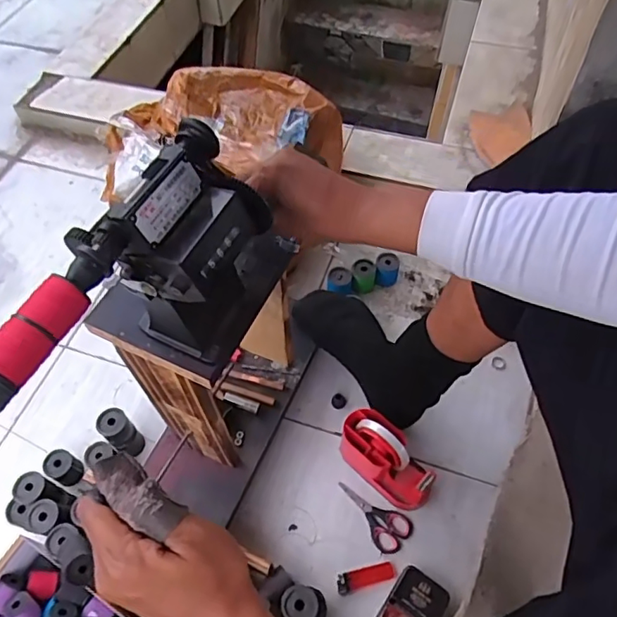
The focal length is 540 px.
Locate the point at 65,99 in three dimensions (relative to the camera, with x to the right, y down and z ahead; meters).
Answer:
(-0.585, -0.501, 1.273)

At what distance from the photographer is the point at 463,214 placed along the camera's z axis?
1.504 feet

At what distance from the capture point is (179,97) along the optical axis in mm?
1013

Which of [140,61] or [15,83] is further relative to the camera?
[140,61]

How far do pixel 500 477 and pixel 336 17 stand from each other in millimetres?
2232

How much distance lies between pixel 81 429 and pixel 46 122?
79.4 centimetres

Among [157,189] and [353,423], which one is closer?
[157,189]

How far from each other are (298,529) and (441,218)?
53.2 cm

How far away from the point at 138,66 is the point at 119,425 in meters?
1.162

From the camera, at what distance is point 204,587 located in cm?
34.7

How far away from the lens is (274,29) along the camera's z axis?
2.198 meters

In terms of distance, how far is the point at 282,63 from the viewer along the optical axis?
2.392 m

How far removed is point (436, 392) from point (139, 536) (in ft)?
1.731

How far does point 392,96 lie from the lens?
94.49 inches

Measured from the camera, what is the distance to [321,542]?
771 millimetres

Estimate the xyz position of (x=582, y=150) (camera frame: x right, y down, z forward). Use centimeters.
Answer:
(26.2, -15.2, 52.3)

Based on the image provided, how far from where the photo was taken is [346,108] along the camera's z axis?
240.1 cm

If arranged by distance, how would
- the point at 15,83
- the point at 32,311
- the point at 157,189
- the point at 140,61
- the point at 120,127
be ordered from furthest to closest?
the point at 140,61 > the point at 15,83 > the point at 120,127 > the point at 157,189 > the point at 32,311

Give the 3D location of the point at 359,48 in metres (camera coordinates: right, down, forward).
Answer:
(0.219, -1.123, 2.325)

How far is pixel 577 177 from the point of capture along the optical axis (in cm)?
54.8

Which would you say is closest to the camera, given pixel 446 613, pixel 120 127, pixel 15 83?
pixel 446 613

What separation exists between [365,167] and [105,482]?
0.897 m

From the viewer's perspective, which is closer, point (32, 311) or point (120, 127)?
point (32, 311)
